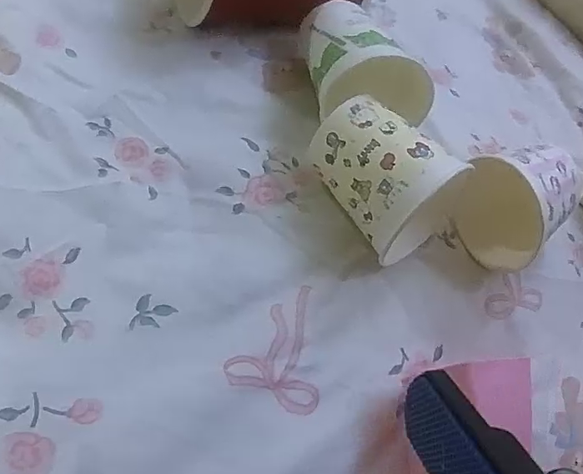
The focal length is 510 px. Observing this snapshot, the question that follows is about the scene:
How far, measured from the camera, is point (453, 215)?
1.039 feet

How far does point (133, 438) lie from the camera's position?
19.6 cm

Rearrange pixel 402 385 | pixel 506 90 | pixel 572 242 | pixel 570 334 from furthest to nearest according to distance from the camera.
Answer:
pixel 506 90 → pixel 572 242 → pixel 570 334 → pixel 402 385

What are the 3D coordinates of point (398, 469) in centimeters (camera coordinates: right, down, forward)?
(5.7, 11.3, 23.3)

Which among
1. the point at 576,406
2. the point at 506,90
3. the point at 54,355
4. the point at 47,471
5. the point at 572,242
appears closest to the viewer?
the point at 47,471

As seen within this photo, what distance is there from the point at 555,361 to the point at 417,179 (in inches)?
6.38

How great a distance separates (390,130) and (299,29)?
14.5cm

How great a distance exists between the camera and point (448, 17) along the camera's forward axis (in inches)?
16.99

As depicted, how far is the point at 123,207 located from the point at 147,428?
11.1 cm

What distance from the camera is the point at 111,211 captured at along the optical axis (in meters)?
0.246

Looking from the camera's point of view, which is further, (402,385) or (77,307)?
(402,385)

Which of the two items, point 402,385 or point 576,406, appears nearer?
point 402,385

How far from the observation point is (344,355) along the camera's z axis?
252 millimetres

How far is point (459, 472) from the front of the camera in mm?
90

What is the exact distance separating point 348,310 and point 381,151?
0.082 metres

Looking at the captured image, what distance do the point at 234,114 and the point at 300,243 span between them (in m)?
0.090

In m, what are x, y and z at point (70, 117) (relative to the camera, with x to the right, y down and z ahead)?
(-0.120, -0.067, 0.259)

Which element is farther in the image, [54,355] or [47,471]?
[54,355]

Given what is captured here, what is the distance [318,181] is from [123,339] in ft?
0.462

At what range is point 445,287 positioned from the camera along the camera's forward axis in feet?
0.961

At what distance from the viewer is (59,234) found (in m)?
0.228

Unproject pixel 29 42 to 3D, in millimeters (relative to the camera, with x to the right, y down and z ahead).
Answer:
(-155, -120, 266)

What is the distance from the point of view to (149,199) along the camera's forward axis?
257 millimetres
